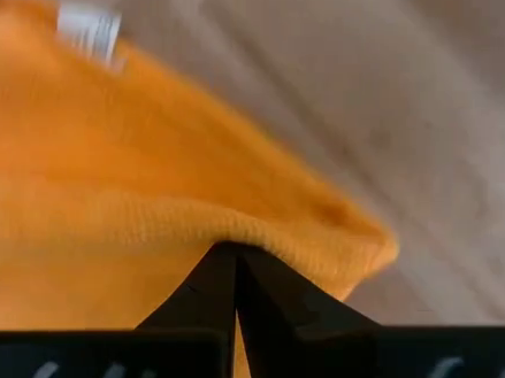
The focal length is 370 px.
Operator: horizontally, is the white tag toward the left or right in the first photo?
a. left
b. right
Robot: a
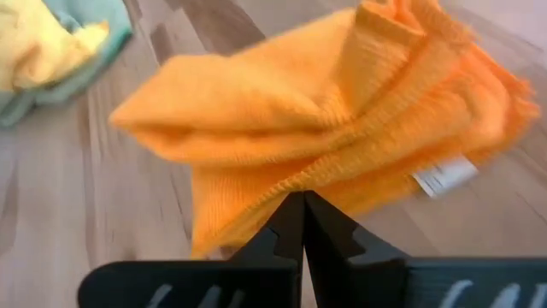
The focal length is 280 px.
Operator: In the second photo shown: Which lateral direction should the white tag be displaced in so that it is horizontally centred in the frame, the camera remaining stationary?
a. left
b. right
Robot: a
